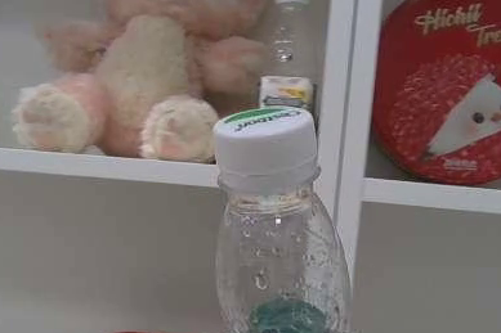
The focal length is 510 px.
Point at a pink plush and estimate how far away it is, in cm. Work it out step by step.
Position in the image: (183, 1)
Opposite edges: (68, 23), (251, 90)
Size in the image = √((251 − 68)² + (90 − 23)²) = 195 px
Actual size ≈ 21.4 cm
Distance from the camera = focal length × actual size ÷ size in the image = 510 × 21.4 ÷ 195 = 56.0 cm
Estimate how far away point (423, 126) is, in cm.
54.0
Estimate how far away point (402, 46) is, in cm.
53.6
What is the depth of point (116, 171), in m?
0.412
